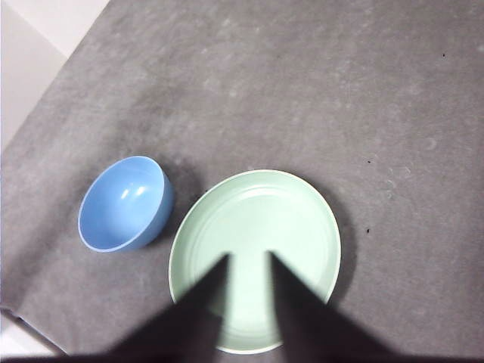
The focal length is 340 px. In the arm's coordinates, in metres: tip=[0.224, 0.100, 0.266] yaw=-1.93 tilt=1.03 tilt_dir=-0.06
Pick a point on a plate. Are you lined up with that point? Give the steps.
Plate: at (258, 212)
Spot straight below the gripper: (367, 352)
Error right in the image ≈ -0.096 m
Error up in the image ≈ 0.155 m
Image right, in the arm's axes = (cos(yaw), sin(yaw)) = (cos(-1.93), sin(-1.93)) = (-0.352, -0.936)
Image up, in the arm's axes = (-sin(yaw), cos(yaw)) = (0.936, -0.352)
Move = error right × image right + error up × image up = -0.096 × (-0.352, -0.936) + 0.155 × (0.936, -0.352) = (0.179, 0.035) m
Goal = tip + move = (0.224, 0.100) + (0.179, 0.035) = (0.403, 0.135) m
Length of the move = √(0.179² + 0.035²) = 0.182 m
Lined up (within 0.02 m)? 0.182 ≥ 0.02, so no
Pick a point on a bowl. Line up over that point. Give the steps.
Bowl: at (126, 206)
Spot straight below the gripper: (367, 352)
Error right in the image ≈ -0.294 m
Error up in the image ≈ 0.200 m
Image right, in the arm's axes = (cos(yaw), sin(yaw)) = (cos(-1.93), sin(-1.93)) = (-0.352, -0.936)
Image up, in the arm's axes = (-sin(yaw), cos(yaw)) = (0.936, -0.352)
Move = error right × image right + error up × image up = -0.294 × (-0.352, -0.936) + 0.200 × (0.936, -0.352) = (0.291, 0.205) m
Goal = tip + move = (0.224, 0.100) + (0.291, 0.205) = (0.515, 0.305) m
Length of the move = √(0.291² + 0.205²) = 0.356 m
Already lined up (within 0.02 m)? 0.356 ≥ 0.02, so no
